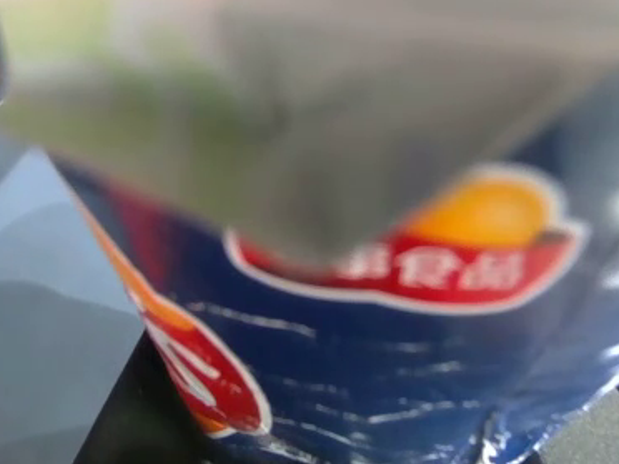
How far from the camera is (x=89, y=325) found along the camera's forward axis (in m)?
0.253

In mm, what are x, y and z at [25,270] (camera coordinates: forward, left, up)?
(259, 138, -19)

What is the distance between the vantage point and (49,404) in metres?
0.230

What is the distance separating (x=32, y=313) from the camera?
249 millimetres

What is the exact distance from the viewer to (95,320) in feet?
0.836

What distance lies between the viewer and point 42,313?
250 mm

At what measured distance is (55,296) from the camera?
10.07 inches

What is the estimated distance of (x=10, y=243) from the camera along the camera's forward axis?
10.39 inches

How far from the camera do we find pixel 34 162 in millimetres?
289

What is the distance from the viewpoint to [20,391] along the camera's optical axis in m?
0.230
